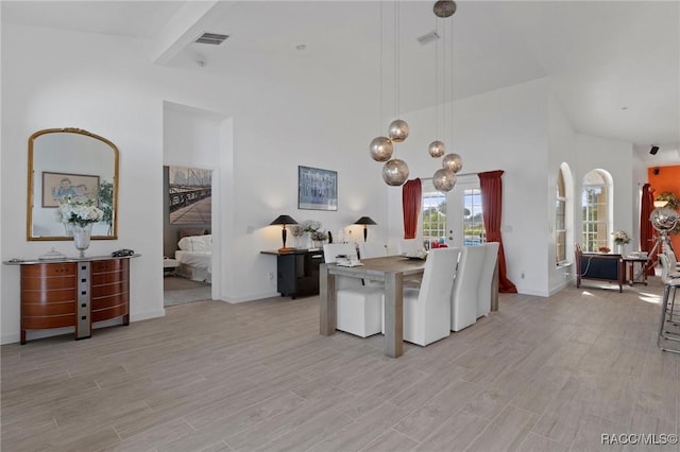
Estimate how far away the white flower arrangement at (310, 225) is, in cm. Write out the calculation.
Opposite edges: (299, 225), (321, 226)
Real size ≈ 39.8 cm
Size in the image = √((321 - 299)² + (226 - 225)²) = 22 px
Focal length ≈ 350 px
Distance from the camera = focal length × real size / size in the image = 350 × 39.8 / 22 = 633.2 cm
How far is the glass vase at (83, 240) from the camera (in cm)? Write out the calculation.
Opposite edges: (82, 224), (81, 258)
Real size ≈ 36.8 cm
Size in the image = √((82 - 81)² + (258 - 224)²) = 34 px
Distance from the camera = focal length × real size / size in the image = 350 × 36.8 / 34 = 378.8 cm
